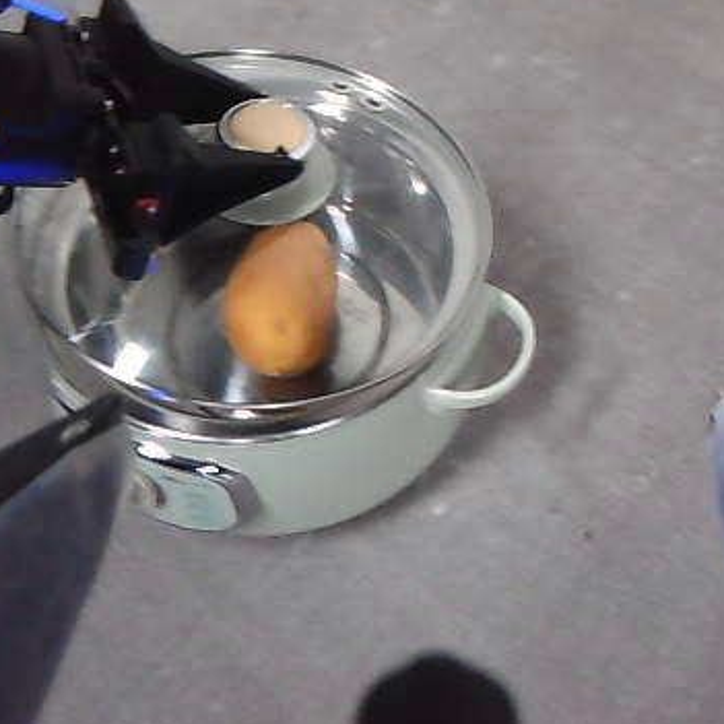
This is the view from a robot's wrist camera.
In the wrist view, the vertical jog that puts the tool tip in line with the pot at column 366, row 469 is 20.5 cm down.
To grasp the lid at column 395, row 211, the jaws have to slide left.
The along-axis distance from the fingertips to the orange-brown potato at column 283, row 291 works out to 34.0 cm.
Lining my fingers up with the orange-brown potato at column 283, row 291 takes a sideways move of 7.4 cm to the left.
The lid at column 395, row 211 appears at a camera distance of 54.1 cm.
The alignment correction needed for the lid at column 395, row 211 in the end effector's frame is 1.5 cm to the left and 10.9 cm down.
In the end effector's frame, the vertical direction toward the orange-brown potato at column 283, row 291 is down.
